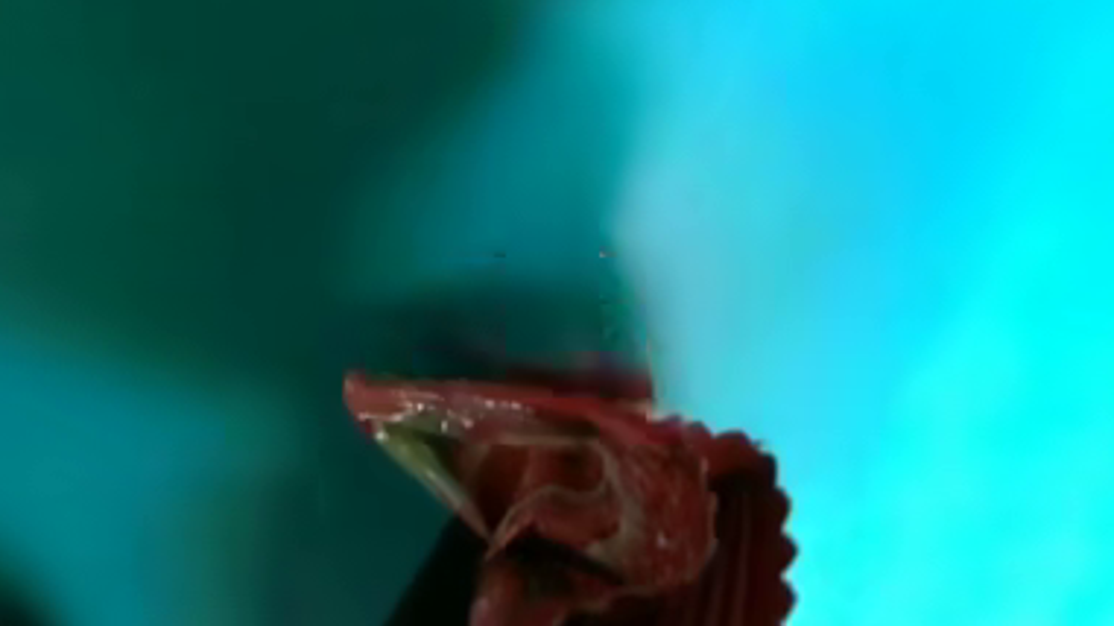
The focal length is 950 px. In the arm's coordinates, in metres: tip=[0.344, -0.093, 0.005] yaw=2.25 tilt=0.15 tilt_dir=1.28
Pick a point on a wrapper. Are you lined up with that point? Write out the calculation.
Wrapper: at (595, 530)
Where the gripper would land: (491, 475)
Error right in the picture ≈ 0.008 m
Error up in the picture ≈ 0.014 m (measured in the arm's xy plane; from this camera angle, the point appears below the landing spot)
Picture right, in the arm's axes = (cos(yaw), sin(yaw)) = (cos(2.25), sin(2.25)) = (-0.628, 0.778)
Picture up, in the arm's axes = (-sin(yaw), cos(yaw)) = (-0.778, -0.628)
Move = error right * picture right + error up * picture up = 0.008 * (-0.628, 0.778) + 0.014 * (-0.778, -0.628) = (-0.016, -0.003) m
New position = tip + move = (0.344, -0.093) + (-0.016, -0.003) = (0.328, -0.096) m
Distance to move = sqrt((-0.016)^2 + (-0.003)^2) = 0.016 m
Lined up (within 0.02 m)? 0.016 < 0.02, so yes
